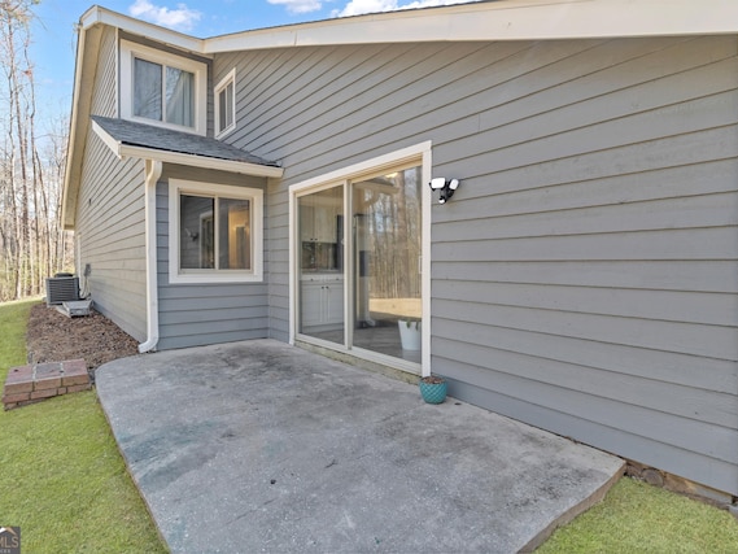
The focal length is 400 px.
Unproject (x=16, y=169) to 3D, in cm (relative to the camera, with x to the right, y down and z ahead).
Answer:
(-1337, -408, 1451)

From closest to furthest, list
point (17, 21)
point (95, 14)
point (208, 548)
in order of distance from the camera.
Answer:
point (208, 548) < point (95, 14) < point (17, 21)

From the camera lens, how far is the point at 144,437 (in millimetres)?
2562

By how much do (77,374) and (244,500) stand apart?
112 inches

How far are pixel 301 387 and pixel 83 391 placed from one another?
6.90 feet

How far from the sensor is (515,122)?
289 cm

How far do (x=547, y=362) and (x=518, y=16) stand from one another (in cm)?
227

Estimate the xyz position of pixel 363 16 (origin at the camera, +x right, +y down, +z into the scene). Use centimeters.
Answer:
(-5, -237, 361)

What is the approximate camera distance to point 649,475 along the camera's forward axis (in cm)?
230

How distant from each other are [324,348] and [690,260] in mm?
3563

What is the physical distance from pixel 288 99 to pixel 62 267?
1682 cm

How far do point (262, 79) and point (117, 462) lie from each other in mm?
5311

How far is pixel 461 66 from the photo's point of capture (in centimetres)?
325

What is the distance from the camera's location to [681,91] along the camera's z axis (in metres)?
2.19

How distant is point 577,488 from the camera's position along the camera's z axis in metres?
2.07

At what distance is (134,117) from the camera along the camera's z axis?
610 cm

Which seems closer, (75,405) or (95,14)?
(75,405)

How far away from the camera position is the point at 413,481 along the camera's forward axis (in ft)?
6.82

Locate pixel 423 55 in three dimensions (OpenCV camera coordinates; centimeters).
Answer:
(48, -197, 356)

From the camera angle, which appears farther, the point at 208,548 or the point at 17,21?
the point at 17,21

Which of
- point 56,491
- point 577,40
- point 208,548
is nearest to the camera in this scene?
point 208,548

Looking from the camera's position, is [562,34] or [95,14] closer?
[562,34]

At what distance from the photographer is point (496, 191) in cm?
302
